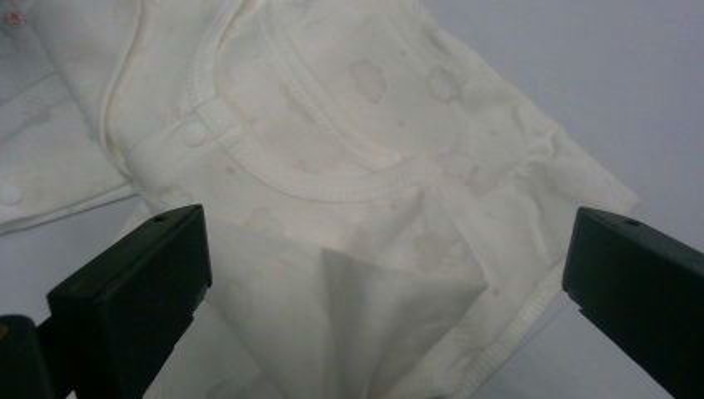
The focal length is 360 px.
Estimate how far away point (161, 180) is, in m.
0.147
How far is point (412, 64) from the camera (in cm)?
16.8
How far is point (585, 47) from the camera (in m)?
0.167
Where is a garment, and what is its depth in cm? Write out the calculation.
Pixel: (389, 183)
Edges: (143, 198), (635, 198)
Size in the image = 635 − 143 = 492 px
Physical size ≈ 20.3 cm
Depth = focal length × physical size / size in the image = 360 × 20.3 / 492 = 14.9 cm
